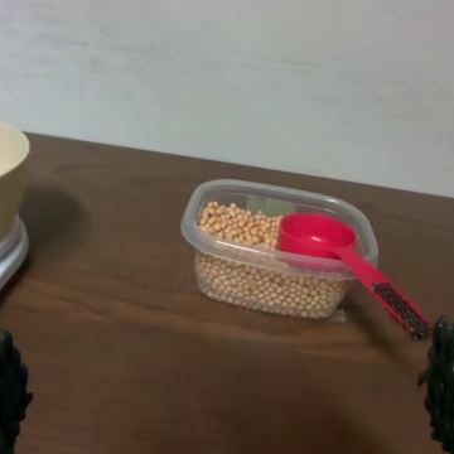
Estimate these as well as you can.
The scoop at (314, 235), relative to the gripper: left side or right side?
Right.
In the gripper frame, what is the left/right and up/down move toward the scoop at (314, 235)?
Right 8.3 cm, down 8.5 cm.
